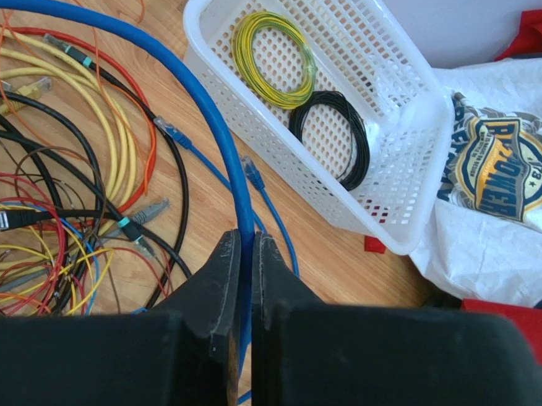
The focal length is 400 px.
Q1. What distance is point (99, 140) from the camera at?
A1. 358 mm.

Q2. From where this photo was taken, how far away is point (421, 209)?
A2. 479 mm.

Q3. I need to know if point (317, 96) is closer than 300 mm to the camera. Yes or no?
A3. No.

